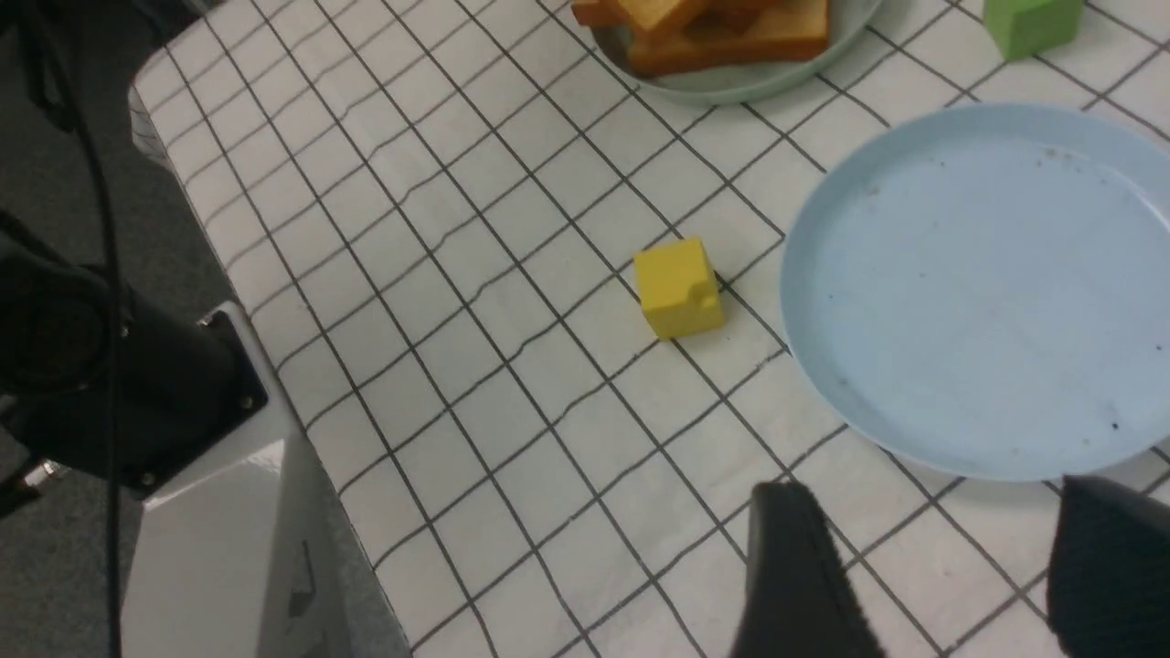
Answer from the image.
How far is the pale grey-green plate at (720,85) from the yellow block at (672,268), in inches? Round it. 6 in.
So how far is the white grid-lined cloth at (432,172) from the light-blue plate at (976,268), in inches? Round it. 13 in.
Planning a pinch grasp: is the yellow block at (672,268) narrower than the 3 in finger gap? Yes.
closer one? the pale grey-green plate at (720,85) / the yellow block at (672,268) The yellow block.
